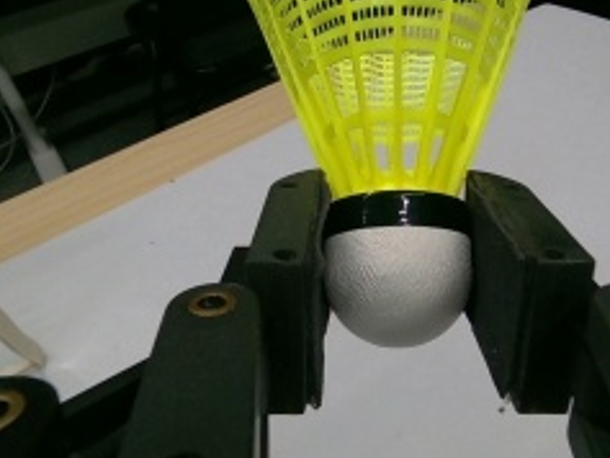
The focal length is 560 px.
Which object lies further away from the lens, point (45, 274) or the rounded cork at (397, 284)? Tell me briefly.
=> Point (45, 274), I'd say.
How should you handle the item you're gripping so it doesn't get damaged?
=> Hold it by its firm rounded base with gentle pressure, and avoid squeezing or bending the thin plastic skirt.
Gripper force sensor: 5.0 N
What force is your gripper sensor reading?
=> 5.0 N
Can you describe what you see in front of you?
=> A yellow shuttlecock with a rounded white base and a black band is between two dark gripper fingers. Behind it is a pale, flat surface with a light wooden edge. The area beyond that edge is dark, with a pale cable or tube visible on the left.
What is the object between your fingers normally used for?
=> Playing badminton
